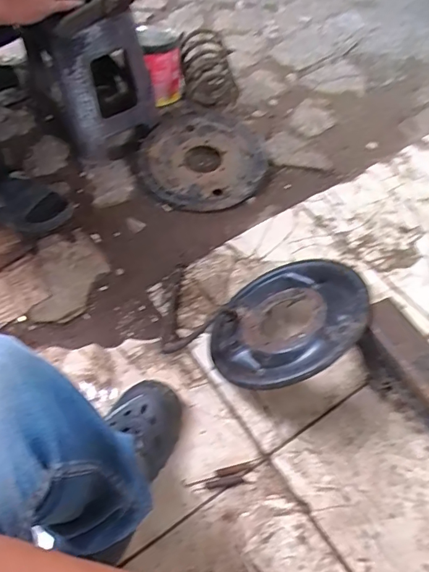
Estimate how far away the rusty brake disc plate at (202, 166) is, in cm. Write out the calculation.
Edges: (136, 161), (268, 161)
True span ≈ 32.4 cm
Apparent span = 268 − 136 = 132 px
Focal length ≈ 460 px
Distance from the camera = focal length × true span ÷ apparent span = 460 × 32.4 ÷ 132 = 112.9 cm
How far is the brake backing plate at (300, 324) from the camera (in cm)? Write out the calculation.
Edges: (215, 367), (364, 281)
True span ≈ 27.8 cm
Apparent span = √((364 − 215)² + (367 − 281)²) = 172 px
Distance from the camera = focal length × true span ÷ apparent span = 460 × 27.8 ÷ 172 = 74.3 cm
